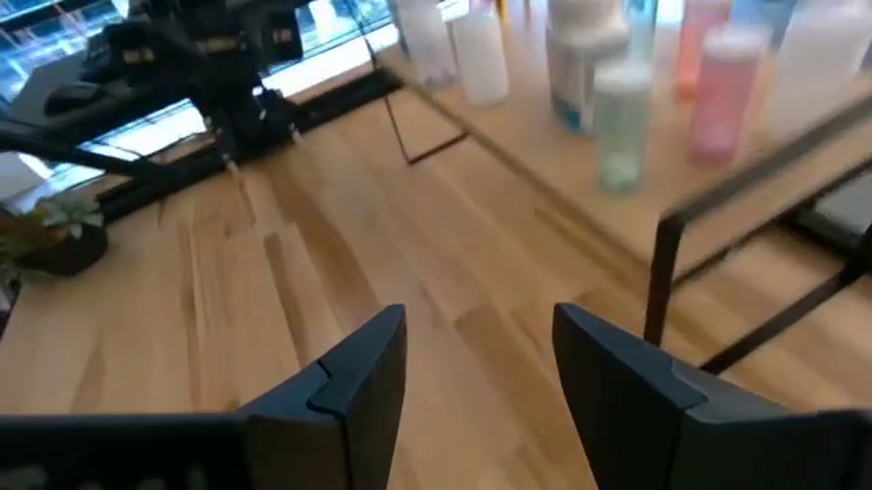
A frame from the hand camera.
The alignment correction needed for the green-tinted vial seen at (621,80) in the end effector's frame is 0.067 m to the right and 0.056 m up.
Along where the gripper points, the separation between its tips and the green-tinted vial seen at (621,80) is 0.111 m.
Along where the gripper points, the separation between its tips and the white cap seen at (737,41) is 0.117 m.
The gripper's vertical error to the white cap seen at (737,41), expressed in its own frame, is 0.073 m up.
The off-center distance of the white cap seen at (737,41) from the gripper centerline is 0.118 m to the right.
